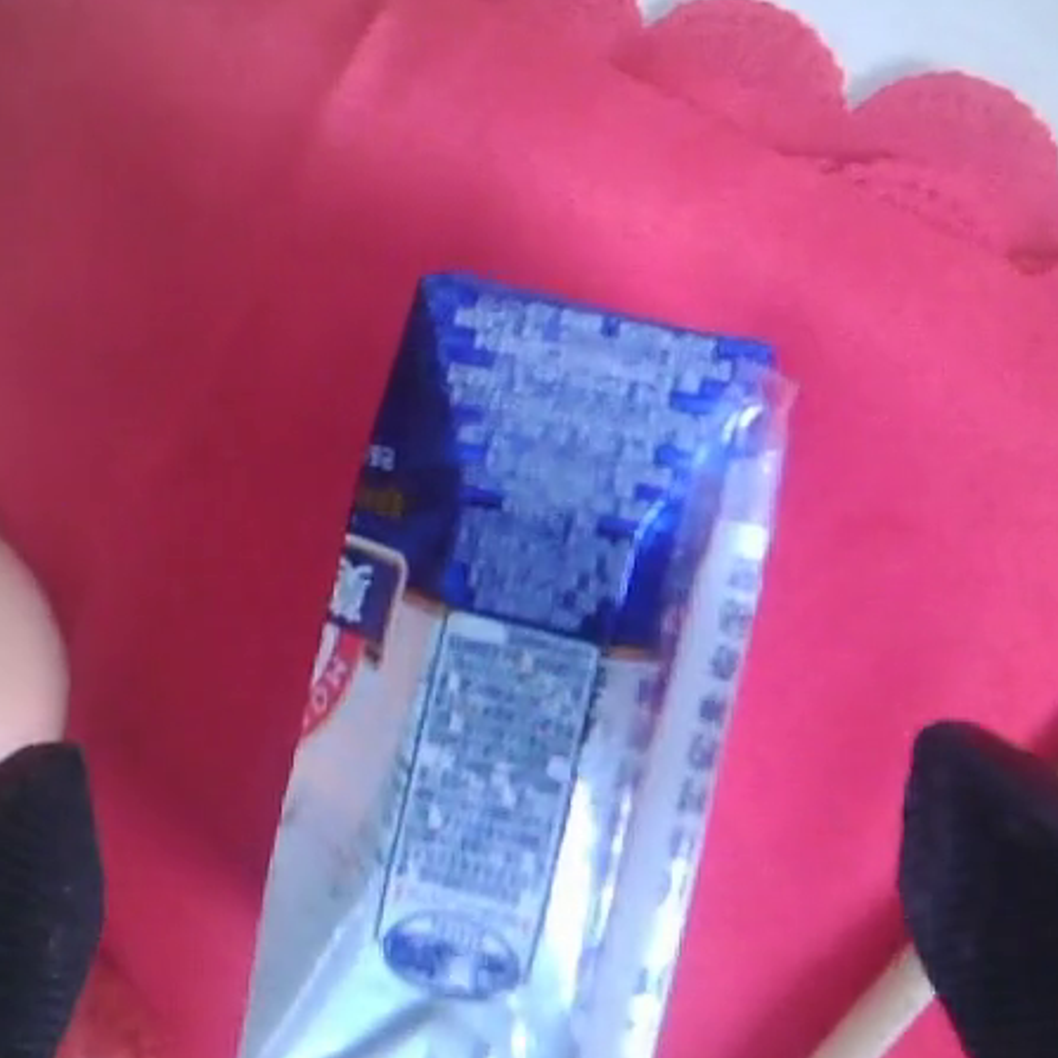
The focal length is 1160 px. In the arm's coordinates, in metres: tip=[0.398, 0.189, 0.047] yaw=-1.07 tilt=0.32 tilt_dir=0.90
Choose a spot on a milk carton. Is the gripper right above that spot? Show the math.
Milk carton: at (536, 685)
Going straight down, the gripper lands at: (508, 786)
Error right in the picture ≈ 0.003 m
Error up in the picture ≈ 0.011 m
Picture right, in the arm's axes = (cos(yaw), sin(yaw)) = (cos(-1.07), sin(-1.07)) = (0.480, -0.877)
Picture up, in the arm's axes = (-sin(yaw), cos(yaw)) = (0.877, 0.480)
Move = error right * picture right + error up * picture up = 0.003 * (0.480, -0.877) + 0.011 * (0.877, 0.480) = (0.011, 0.003) m
New position = tip + move = (0.398, 0.189) + (0.011, 0.003) = (0.409, 0.192) m
Length of the move = sqrt(0.011^2 + 0.003^2) = 0.011 m
Lined up (within 0.02 m)? 0.011 < 0.02, so yes
